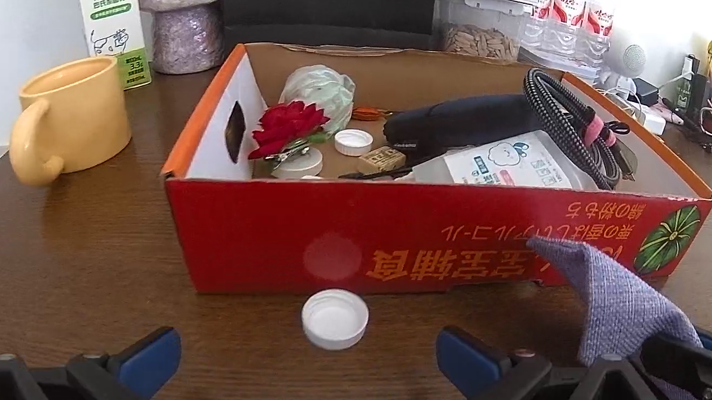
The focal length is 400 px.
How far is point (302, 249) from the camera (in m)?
0.176
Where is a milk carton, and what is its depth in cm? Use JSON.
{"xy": [109, 0], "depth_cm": 37.7}
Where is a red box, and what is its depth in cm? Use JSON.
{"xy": [366, 243], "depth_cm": 17.4}
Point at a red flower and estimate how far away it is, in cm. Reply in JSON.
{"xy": [290, 127], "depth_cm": 25.5}
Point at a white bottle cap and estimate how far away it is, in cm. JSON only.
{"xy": [334, 319], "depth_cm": 17.8}
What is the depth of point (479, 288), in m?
0.202
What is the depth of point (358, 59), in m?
0.334
